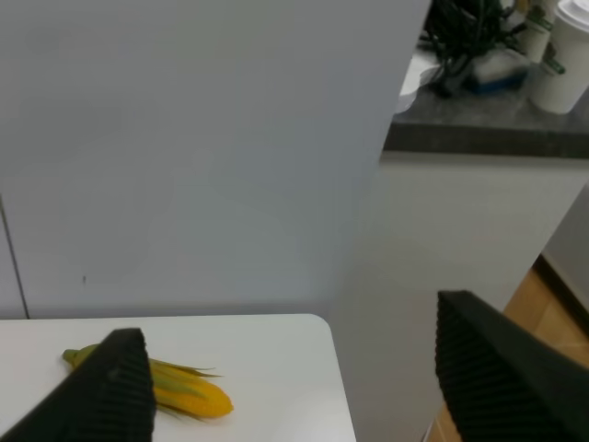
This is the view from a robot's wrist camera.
Q1. Give me the range from the camera to pixel x=234, y=151.
A1. Roughly 0.57 m

Q2. Compute the depth of pixel x=250, y=202 in camera coordinates.
A2. Roughly 0.62 m

Q3. Can you tell how far pixel x=297, y=301 is from the camera?
A3. Roughly 0.77 m

Q4. So how far away from us is pixel x=336, y=374 in this picture?
A4. Roughly 0.73 m

Q5. What distance separates pixel x=524, y=173 from the camera?
A5. Roughly 0.71 m

Q6. Along the viewing direction, how far away is pixel x=399, y=181?
A6. Roughly 0.68 m

Q7. the depth at pixel x=242, y=50?
A7. Roughly 0.49 m

Q8. Taking depth into account, what's the distance between pixel x=250, y=202 and pixel x=234, y=151?
A8. Roughly 0.07 m

